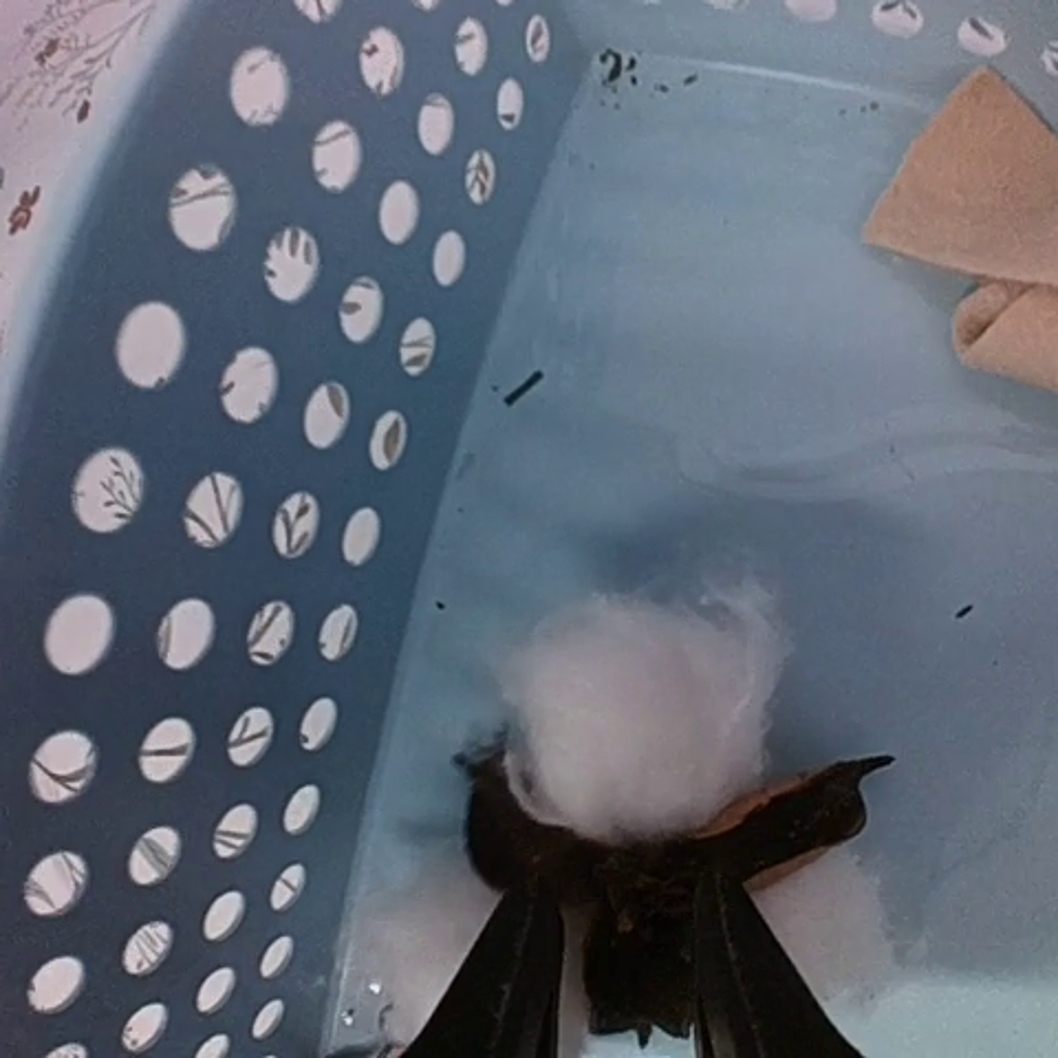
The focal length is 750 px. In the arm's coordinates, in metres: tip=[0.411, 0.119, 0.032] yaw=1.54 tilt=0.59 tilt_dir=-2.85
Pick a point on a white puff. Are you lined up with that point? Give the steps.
White puff: at (640, 699)
Going straight down, the gripper lands at: (623, 906)
Offset right in the image ≈ 0.001 m
Offset up in the image ≈ 0.028 m
Image right, in the arm's axes = (cos(yaw), sin(yaw)) = (cos(1.54), sin(1.54)) = (0.031, 1.000)
Image up, in the arm's axes = (-sin(yaw), cos(yaw)) = (-1.000, 0.031)
Move = offset right × image right + offset up × image up = 0.001 × (0.031, 1.000) + 0.028 × (-1.000, 0.031) = (-0.028, 0.002) m
Target = tip + move = (0.411, 0.119) + (-0.028, 0.002) = (0.383, 0.121) m
Distance to move = √((-0.028)² + 0.002²) = 0.028 m
Lined up (within 0.02 m)? 0.028 ≥ 0.02, so no
